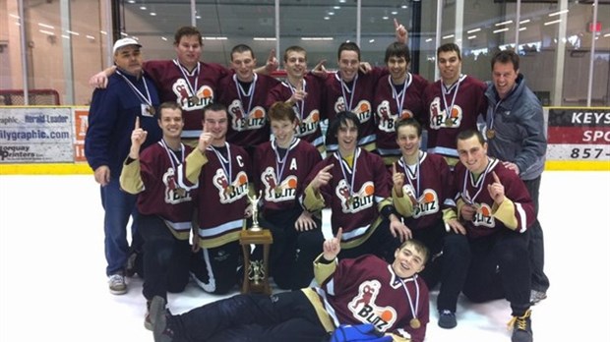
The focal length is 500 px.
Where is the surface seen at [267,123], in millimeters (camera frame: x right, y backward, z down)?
(-261, -3467, -329)

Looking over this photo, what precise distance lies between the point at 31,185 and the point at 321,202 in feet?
16.6

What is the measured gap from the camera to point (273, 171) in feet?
9.77

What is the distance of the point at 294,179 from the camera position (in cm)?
297

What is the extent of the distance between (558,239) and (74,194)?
509 cm

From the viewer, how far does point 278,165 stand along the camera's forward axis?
117 inches

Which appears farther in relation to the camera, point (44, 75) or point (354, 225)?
point (44, 75)

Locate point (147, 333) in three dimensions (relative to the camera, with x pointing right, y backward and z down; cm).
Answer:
(-78, -250, 81)

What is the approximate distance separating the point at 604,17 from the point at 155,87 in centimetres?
1036

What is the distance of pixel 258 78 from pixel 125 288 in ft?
5.26

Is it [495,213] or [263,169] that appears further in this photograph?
[263,169]

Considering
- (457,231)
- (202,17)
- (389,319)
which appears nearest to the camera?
(389,319)

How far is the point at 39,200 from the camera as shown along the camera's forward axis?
5.48m

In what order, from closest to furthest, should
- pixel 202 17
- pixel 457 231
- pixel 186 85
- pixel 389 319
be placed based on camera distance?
pixel 389 319 < pixel 457 231 < pixel 186 85 < pixel 202 17

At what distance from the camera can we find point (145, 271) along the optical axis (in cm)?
255

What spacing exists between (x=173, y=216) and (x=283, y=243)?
0.65 m

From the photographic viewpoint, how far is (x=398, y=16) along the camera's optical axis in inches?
408

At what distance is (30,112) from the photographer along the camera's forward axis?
7.11 meters

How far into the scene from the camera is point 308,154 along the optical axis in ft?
9.86

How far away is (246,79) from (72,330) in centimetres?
183

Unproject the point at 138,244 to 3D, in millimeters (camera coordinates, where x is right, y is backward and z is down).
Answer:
(-1035, -3123, 455)

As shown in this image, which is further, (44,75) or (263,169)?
(44,75)

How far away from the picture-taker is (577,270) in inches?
135
